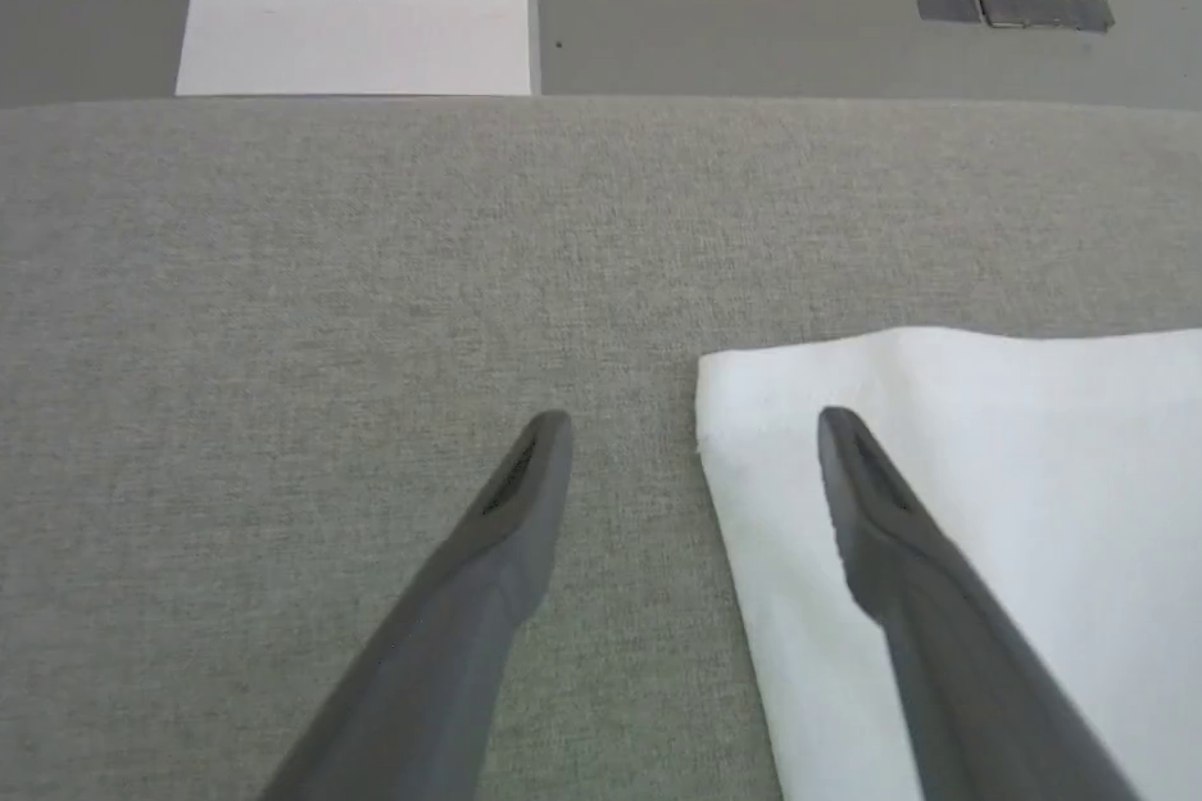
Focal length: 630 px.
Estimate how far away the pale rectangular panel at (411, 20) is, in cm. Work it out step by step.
True size ≈ 23.5 cm
Endpoints: (185, 20), (538, 20)
Size in pixels = 538 - 185 = 353 px
Distance = focal length · true size / size in pixels = 630 · 23.5 / 353 = 41.9 cm
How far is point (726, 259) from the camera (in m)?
0.17
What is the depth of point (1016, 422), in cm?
16.3
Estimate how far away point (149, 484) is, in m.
0.14
